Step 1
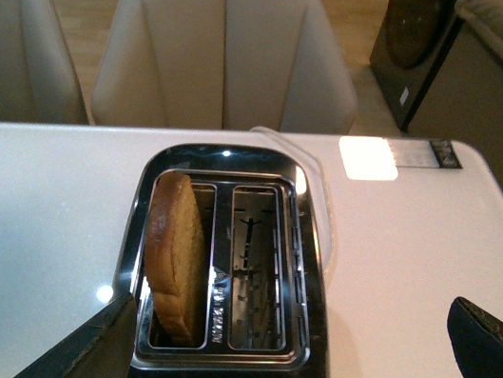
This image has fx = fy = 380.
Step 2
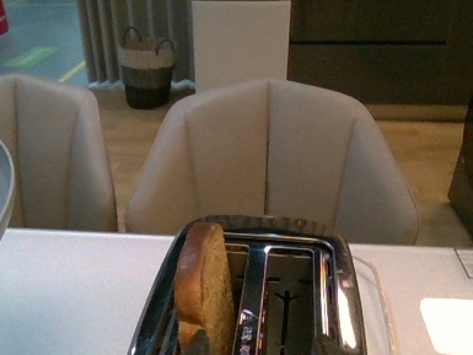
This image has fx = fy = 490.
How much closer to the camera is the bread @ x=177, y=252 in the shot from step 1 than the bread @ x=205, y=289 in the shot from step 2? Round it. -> 7 cm
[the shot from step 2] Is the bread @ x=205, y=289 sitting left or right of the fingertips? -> left
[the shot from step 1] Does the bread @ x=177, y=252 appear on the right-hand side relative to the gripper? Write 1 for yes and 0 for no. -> 0
